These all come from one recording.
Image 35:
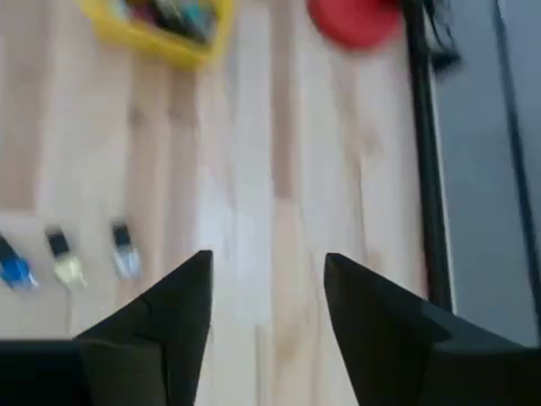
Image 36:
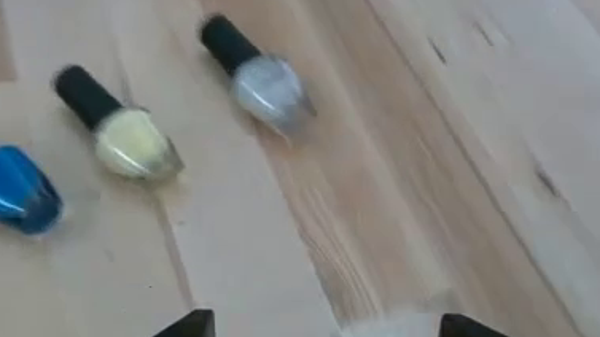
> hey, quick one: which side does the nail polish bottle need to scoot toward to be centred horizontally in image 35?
right
